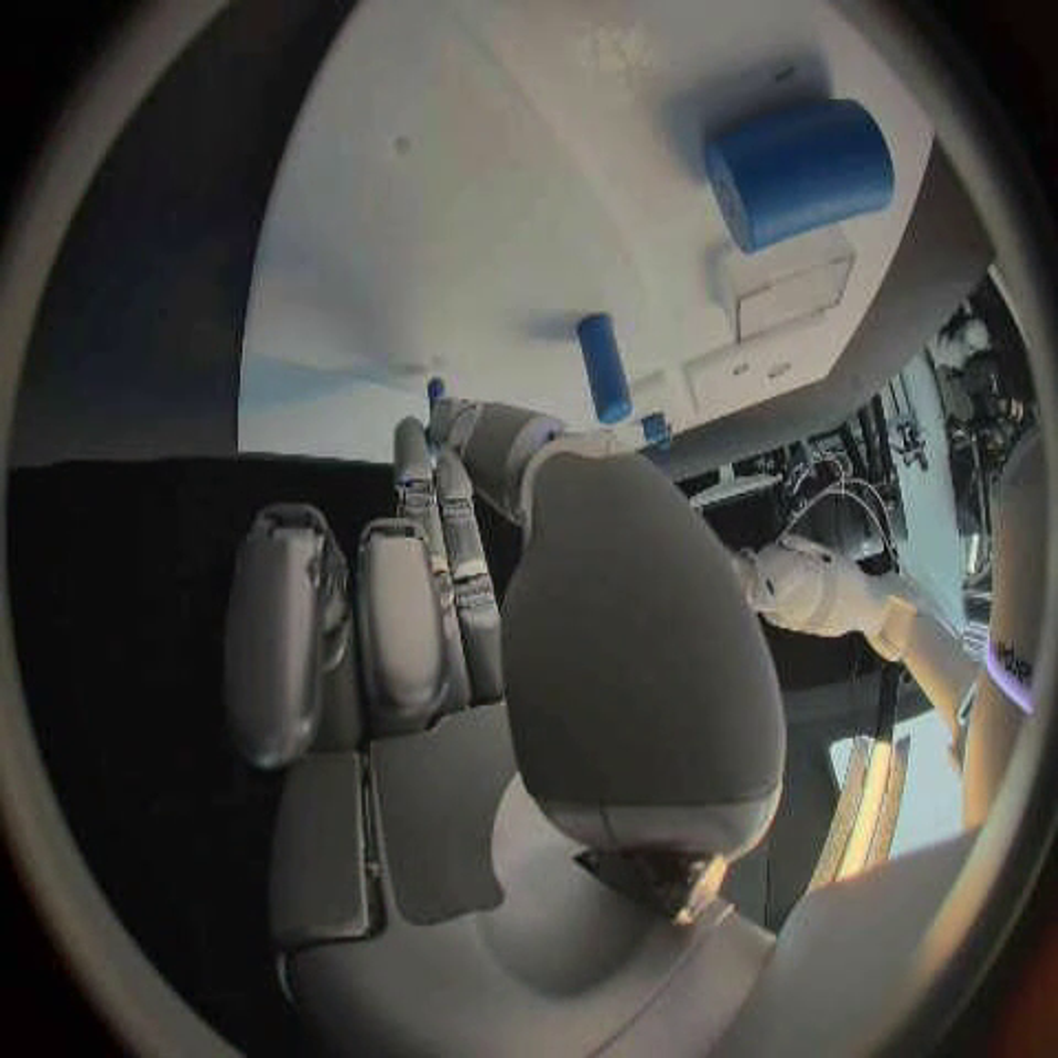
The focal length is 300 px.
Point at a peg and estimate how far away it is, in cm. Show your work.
Pixel: (602, 364)
Opposite edges: (590, 313), (617, 422)
Apparent size = sqrt((617 - 590)^2 + (422 - 313)^2) = 112 px
True size: about 4.2 cm
Distance from the camera = focal length * true size / apparent size = 300 * 4.2 / 112 = 11.2 cm
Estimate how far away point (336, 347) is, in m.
0.101
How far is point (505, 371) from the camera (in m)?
0.155
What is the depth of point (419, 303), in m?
0.096
